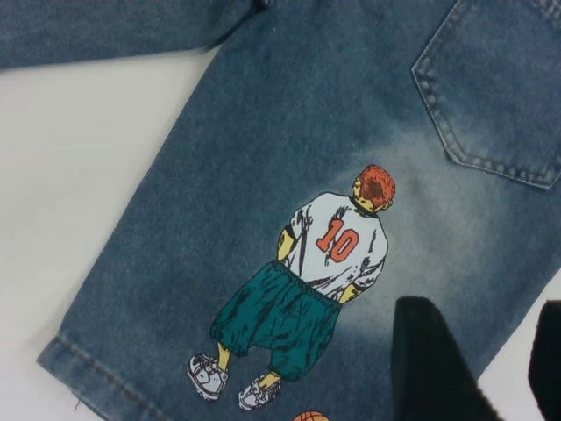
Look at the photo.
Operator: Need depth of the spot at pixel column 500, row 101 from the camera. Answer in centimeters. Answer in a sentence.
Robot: Measured from the camera, the spot at pixel column 500, row 101 is 34.8 centimeters away.
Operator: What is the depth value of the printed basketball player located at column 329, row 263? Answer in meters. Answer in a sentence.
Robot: From the viewpoint of this photo, the printed basketball player located at column 329, row 263 is 0.317 meters away.
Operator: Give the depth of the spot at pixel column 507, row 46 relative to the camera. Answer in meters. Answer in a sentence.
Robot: Looking through the camera, the spot at pixel column 507, row 46 is about 0.351 meters away.
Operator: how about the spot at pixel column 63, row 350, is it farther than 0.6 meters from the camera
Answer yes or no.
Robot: No.
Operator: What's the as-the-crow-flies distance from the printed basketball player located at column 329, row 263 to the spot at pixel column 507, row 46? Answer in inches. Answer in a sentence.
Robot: Taking depth into account, the printed basketball player located at column 329, row 263 and the spot at pixel column 507, row 46 are 7.3 inches apart.
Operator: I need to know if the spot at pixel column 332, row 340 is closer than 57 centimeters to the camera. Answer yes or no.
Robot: Yes.
